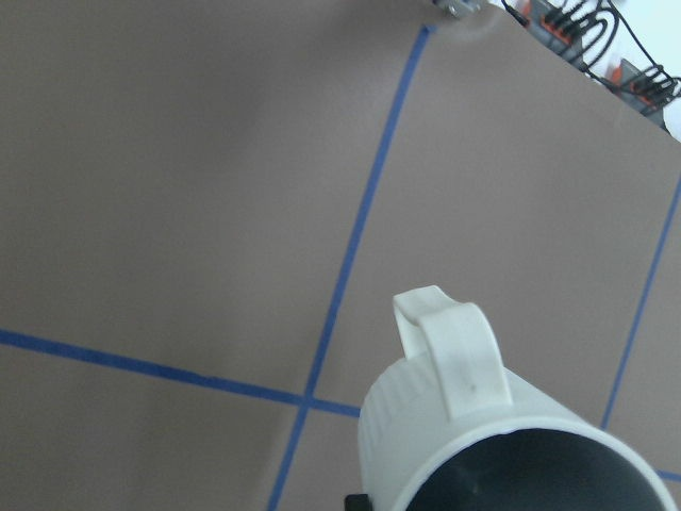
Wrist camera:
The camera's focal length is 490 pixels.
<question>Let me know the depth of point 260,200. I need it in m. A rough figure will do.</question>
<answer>0.41</answer>
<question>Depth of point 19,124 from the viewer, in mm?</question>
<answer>336</answer>
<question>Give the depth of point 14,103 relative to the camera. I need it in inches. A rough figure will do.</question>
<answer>13</answer>
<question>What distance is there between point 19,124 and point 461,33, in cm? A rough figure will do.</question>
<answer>37</answer>
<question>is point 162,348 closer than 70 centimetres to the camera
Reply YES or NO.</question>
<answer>YES</answer>
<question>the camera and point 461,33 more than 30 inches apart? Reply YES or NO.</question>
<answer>NO</answer>
